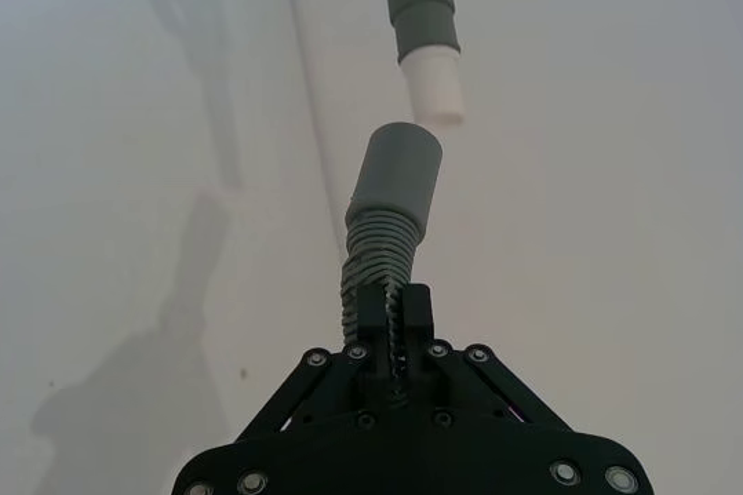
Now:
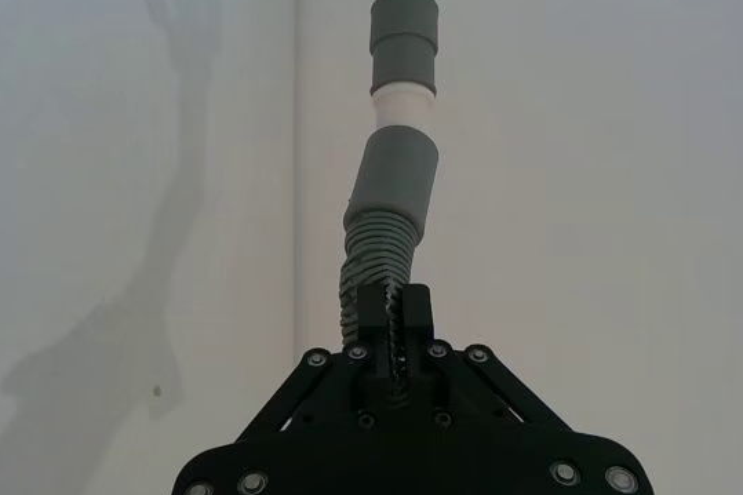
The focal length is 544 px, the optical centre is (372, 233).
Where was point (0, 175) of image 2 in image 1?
[72, 202]
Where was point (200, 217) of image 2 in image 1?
[246, 211]
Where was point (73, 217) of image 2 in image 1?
[140, 229]
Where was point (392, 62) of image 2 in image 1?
[413, 30]
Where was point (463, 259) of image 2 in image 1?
[495, 209]
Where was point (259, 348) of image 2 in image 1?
[322, 324]
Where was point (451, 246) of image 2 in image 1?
[480, 198]
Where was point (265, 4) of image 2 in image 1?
out of view
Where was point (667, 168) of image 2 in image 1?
[682, 84]
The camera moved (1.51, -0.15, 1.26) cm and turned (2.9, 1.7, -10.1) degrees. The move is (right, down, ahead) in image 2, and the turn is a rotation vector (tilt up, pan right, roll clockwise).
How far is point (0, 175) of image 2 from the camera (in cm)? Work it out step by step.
In image 1: (72, 202)
Lens distortion: small
Corrected for the turn = (72, 202) rotated by (-2.9, -1.7, 10.1) degrees = (60, 175)
Disparity in x = 60 - 0 = 60 px
Pixels from centre = 60 - 372 = -312 px
Depth = (focal length * move right - pixels from centre * move ahead) / disparity = (544 * 1.51 - (-312) * 1.26) / 60 = (821.44 - (-393.12)) / 60 = 1214.56 / 60 = 20.2 cm
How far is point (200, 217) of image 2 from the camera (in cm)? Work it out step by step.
In image 1: (246, 211)
Lens distortion: small
Corrected for the turn = (246, 211) rotated by (-2.9, -1.7, 10.1) degrees = (233, 215)
Disparity in x = 233 - 200 = 33 px
Pixels from centre = 233 - 372 = -139 px
Depth = (focal length * move right - pixels from centre * move ahead) / disparity = (544 * 1.51 - (-139) * 1.26) / 33 = (821.44 - (-175.14)) / 33 = 996.58 / 33 = 30.2 cm
